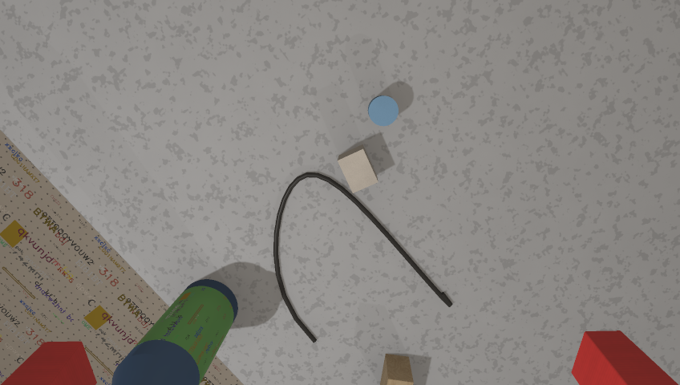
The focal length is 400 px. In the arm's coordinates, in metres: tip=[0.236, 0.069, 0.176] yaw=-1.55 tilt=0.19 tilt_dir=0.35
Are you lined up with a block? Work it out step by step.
Block: pixel (358, 168)
Where the gripper would land: (353, 156)
Offset right in the picture: about 0.004 m
Offset up in the picture: about -0.011 m
Picture right, in the arm's axes = (cos(yaw), sin(yaw)) = (cos(-1.55), sin(-1.55)) = (0.021, -1.000)
Picture up, in the arm's axes = (-sin(yaw), cos(yaw)) = (1.000, 0.021)
Move = offset right * picture right + offset up * picture up = 0.004 * (0.021, -1.000) + (-0.011) * (1.000, 0.021) = (-0.011, -0.004) m
Target = tip + move = (0.236, 0.069) + (-0.011, -0.004) = (0.225, 0.065) m
Distance to move = sqrt((-0.011)^2 + (-0.004)^2) = 0.012 m
Lined up (within 0.02 m)? 0.012 < 0.02, so yes
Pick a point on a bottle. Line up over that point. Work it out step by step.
Bottle: pixel (182, 338)
Where the gripper would land: (353, 156)
Offset right in the picture: about -0.137 m
Offset up in the picture: about -0.137 m
Picture right, in the arm's axes = (cos(yaw), sin(yaw)) = (cos(-1.55), sin(-1.55)) = (0.021, -1.000)
Picture up, in the arm's axes = (-sin(yaw), cos(yaw)) = (1.000, 0.021)
Move = offset right * picture right + offset up * picture up = -0.137 * (0.021, -1.000) + (-0.137) * (1.000, 0.021) = (-0.140, 0.134) m
Target = tip + move = (0.236, 0.069) + (-0.140, 0.134) = (0.096, 0.203) m
Distance to move = sqrt((-0.140)^2 + 0.134^2) = 0.194 m
Already lined up (within 0.02 m)? 0.194 >= 0.02, so no
